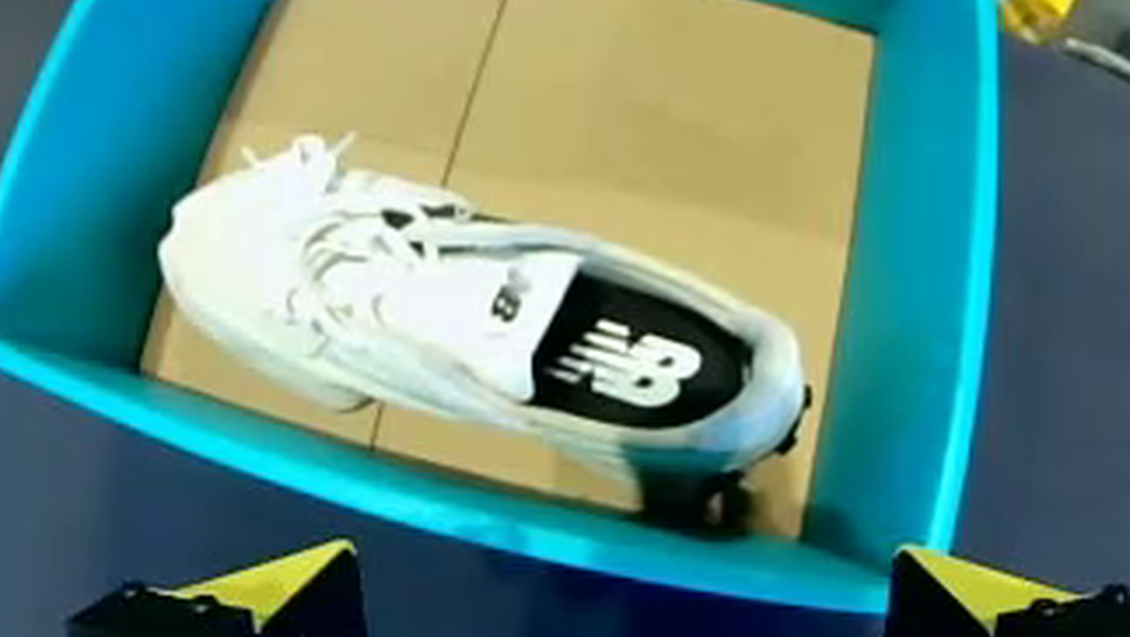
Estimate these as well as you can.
(1) Imagine wiping the image blank with a sideways stroke beginning at the right border. Does the shoe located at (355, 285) vanish ahead of the centre point?
Solution: no
(2) If the robot shifts sideways to the camera's right, does it go away from or toward the shoe?
Solution: away from
